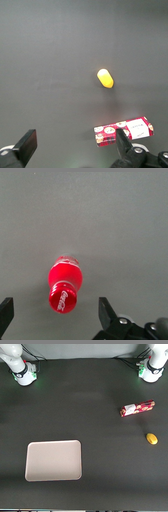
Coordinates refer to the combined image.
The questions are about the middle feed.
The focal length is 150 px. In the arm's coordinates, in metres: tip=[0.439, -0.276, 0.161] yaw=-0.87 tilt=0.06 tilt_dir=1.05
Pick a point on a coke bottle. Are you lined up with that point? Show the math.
Coke bottle: at (65, 280)
Spot straight below the gripper: (54, 299)
Offset right in the picture ≈ 0.012 m
Offset up in the picture ≈ 0.024 m
Picture right, in the arm's axes = (cos(yaw), sin(yaw)) = (cos(-0.87), sin(-0.87)) = (0.645, -0.764)
Picture up, in the arm's axes = (-sin(yaw), cos(yaw)) = (0.764, 0.645)
Move = offset right · picture right + offset up · picture up = 0.012 · (0.645, -0.764) + 0.024 · (0.764, 0.645) = (0.026, 0.006) m
Target = tip + move = (0.439, -0.276) + (0.026, 0.006) = (0.465, -0.270) m
Distance to move = √(0.026² + 0.006²) = 0.027 m
Lined up (within 0.02 m)? 0.027 ≥ 0.02, so no
